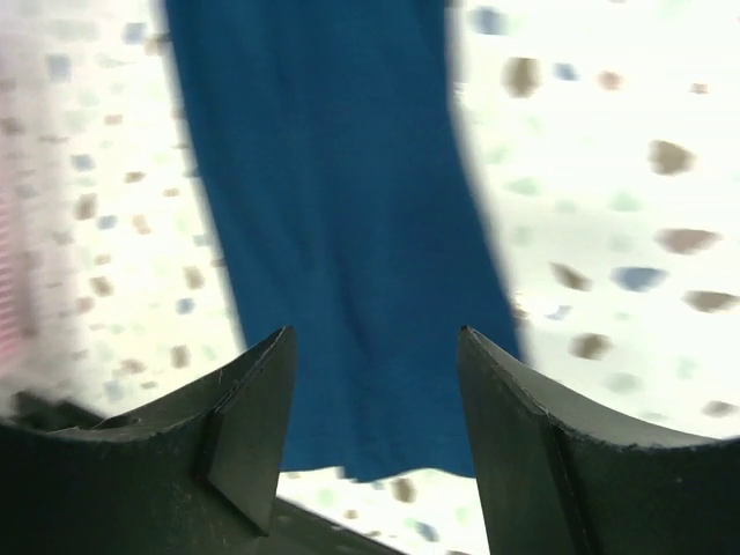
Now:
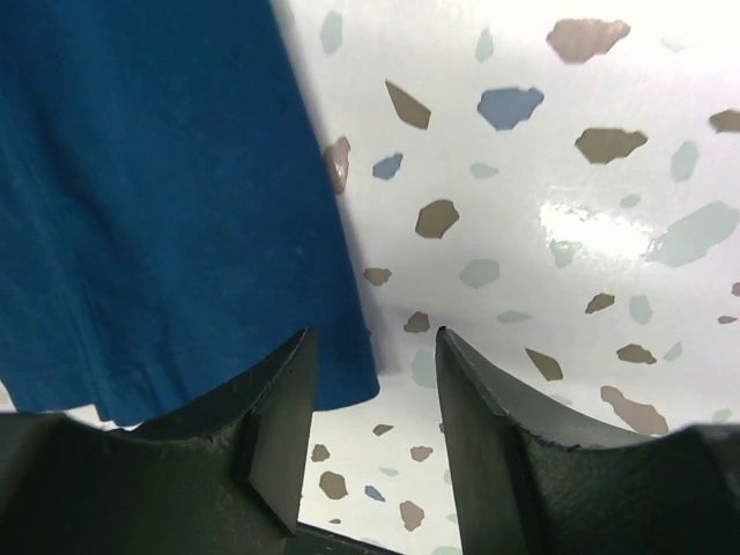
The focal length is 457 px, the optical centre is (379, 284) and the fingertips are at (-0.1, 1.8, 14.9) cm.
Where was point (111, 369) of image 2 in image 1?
[356, 441]
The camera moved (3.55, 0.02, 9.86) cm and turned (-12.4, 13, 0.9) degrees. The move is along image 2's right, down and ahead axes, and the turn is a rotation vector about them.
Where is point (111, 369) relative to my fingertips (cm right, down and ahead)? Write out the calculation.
Same point in image 1: (356, 441)
Lens distortion: small
With the camera's turn undone = (356, 441) rotated by (12.4, -13, -0.9) degrees = (254, 341)
Parallax in x = 254 - 111 = 143 px
Pixels from centre = 254 - 379 = -125 px
Depth = (focal length × move right - pixels from centre × move ahead) / parallax = (457 × 3.55 - (-125) × 9.86) / 143 = (1622.35 - (-1232.5)) / 143 = 2854.85 / 143 = 20.0 cm
Right of the camera = (x - centre x) × depth / focal length = (111 - 379) × 20.0 / 457 = -11.7 cm
Down from the camera = (y - centre y) × depth / focal length = (369 - 284) × 20.0 / 457 = 3.7 cm
Offset = (right, down, depth) - fingertips = (-11.7, 3.7, 20.0) - (-0.1, 1.8, 14.9) = (-11.6, 1.9, 5.1) cm
Between the fingers? no
